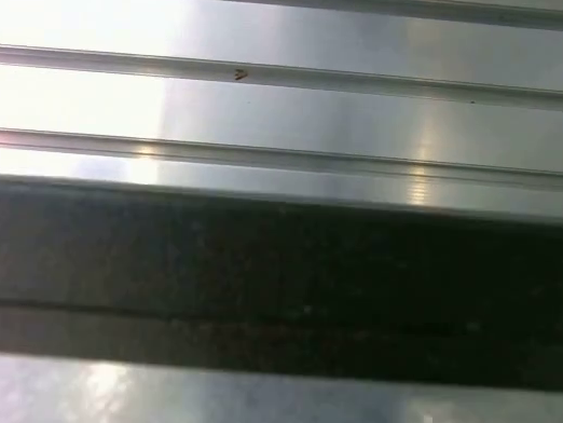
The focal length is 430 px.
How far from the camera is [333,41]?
209 millimetres

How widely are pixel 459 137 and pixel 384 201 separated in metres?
0.05

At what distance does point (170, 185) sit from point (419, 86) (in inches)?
5.17

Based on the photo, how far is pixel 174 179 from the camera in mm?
210

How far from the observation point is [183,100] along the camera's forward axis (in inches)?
8.11

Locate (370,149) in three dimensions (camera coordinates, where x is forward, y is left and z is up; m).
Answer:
(0.211, -0.043, 0.030)

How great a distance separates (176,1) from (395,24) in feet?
0.35

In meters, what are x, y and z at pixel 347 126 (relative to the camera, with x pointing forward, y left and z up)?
(0.210, -0.032, 0.041)

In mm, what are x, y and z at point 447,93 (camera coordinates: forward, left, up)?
(214, -81, 58)

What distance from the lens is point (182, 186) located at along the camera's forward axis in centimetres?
21.1

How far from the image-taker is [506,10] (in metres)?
0.21

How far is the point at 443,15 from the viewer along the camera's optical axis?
0.700 feet

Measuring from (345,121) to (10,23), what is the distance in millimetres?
168

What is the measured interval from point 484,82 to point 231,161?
0.13 m

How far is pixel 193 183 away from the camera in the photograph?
21.1 cm

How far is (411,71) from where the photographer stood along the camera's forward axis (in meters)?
0.21

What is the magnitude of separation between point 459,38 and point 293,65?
82mm

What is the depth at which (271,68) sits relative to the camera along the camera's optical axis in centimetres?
20.9
